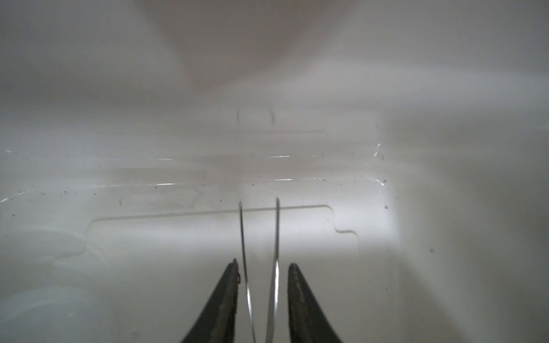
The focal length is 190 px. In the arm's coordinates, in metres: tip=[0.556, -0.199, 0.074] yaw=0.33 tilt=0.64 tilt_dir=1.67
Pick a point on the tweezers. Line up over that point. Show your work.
Tweezers: at (277, 247)
Spot straight below the gripper: (250, 251)
Gap right in the image ≈ 0.020 m
Gap up in the image ≈ 0.002 m
Image right, in the arm's axes = (cos(yaw), sin(yaw)) = (cos(0.33), sin(0.33)) = (0.946, 0.324)
Image up, in the arm's axes = (-sin(yaw), cos(yaw)) = (-0.324, 0.946)
Move = gap right × image right + gap up × image up = 0.020 × (0.946, 0.324) + 0.002 × (-0.324, 0.946) = (0.018, 0.008) m
Target = tip + move = (0.556, -0.199) + (0.018, 0.008) = (0.574, -0.191) m
Distance to move = √(0.018² + 0.008²) = 0.01970 m
Already lined up (within 0.02 m)? 0.01970 < 0.02, so yes
